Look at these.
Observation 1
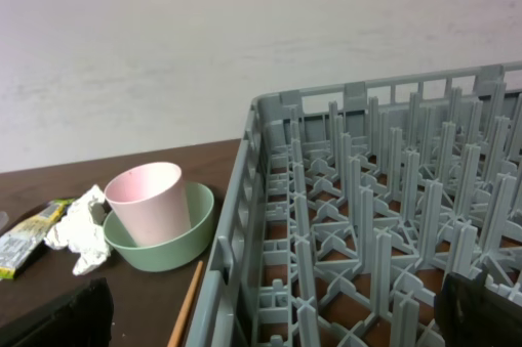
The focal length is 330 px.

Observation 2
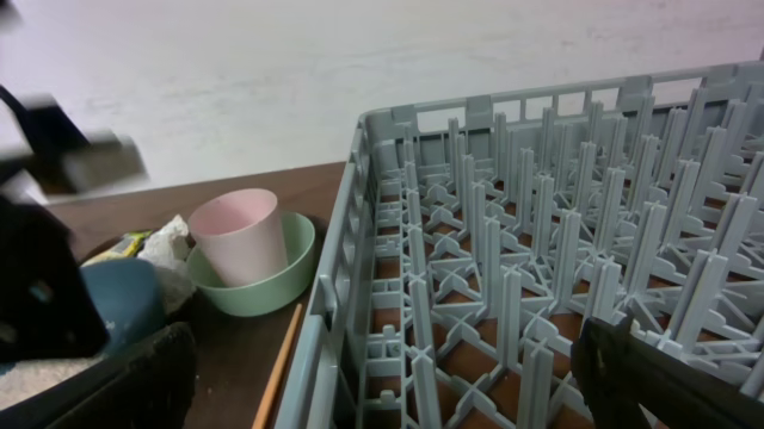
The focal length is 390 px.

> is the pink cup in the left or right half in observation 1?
left
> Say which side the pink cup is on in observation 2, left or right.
left
